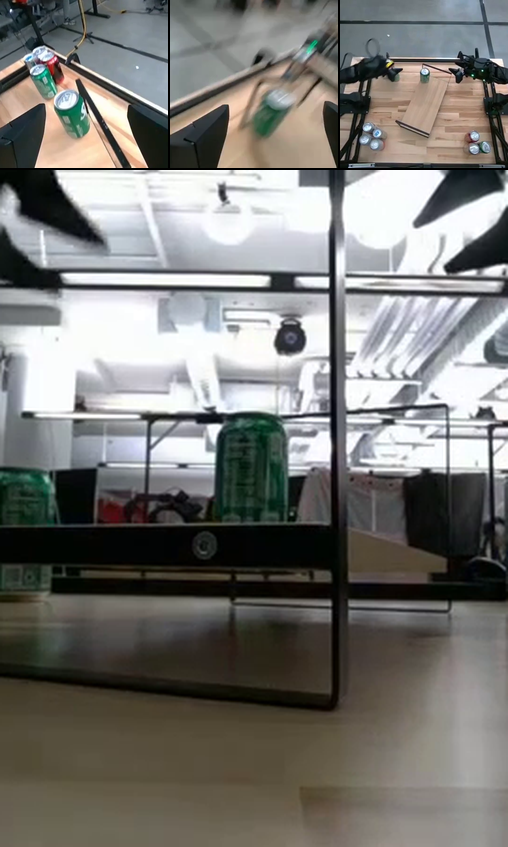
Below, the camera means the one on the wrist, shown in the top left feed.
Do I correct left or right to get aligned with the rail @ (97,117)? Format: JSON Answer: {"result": "right"}
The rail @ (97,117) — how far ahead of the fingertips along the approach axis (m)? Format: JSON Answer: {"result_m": 0.123}
